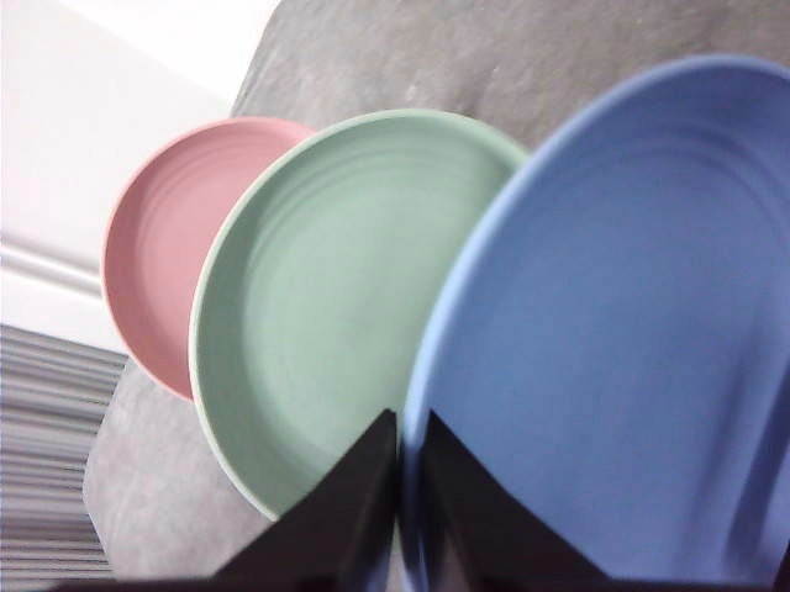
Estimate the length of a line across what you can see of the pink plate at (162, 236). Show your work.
True span ≈ 16.3 cm
Edges: (130, 353), (237, 118)
Span in the image = √((237 − 130)² + (353 − 118)²) = 258 px
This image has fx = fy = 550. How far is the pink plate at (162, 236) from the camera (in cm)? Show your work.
Distance from the camera = focal length × true span / span in the image = 550 × 16.3 / 258 = 34.7 cm
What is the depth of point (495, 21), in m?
0.451
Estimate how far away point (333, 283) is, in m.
0.249
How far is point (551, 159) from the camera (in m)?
0.121
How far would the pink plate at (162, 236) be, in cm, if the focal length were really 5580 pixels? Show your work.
Distance from the camera = focal length × true span / span in the image = 5580 × 16.3 / 258 = 352.5 cm
